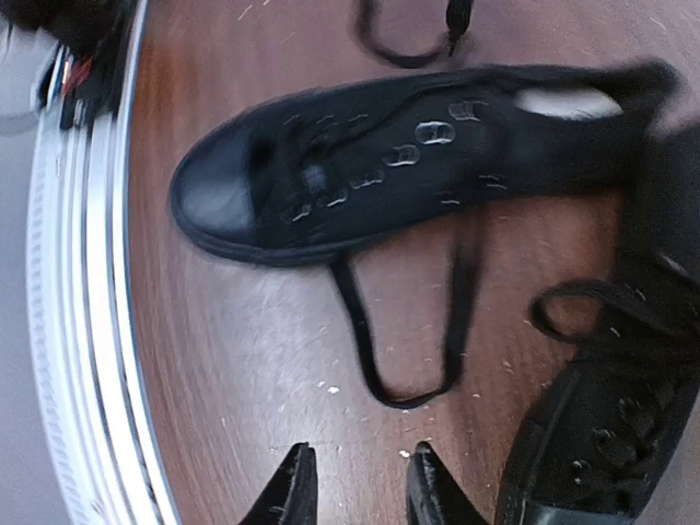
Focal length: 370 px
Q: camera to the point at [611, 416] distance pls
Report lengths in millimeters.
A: about 116 mm
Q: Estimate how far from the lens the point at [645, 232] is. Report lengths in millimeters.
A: about 127 mm
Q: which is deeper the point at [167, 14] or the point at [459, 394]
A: the point at [167, 14]
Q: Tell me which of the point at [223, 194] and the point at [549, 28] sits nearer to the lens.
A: the point at [223, 194]
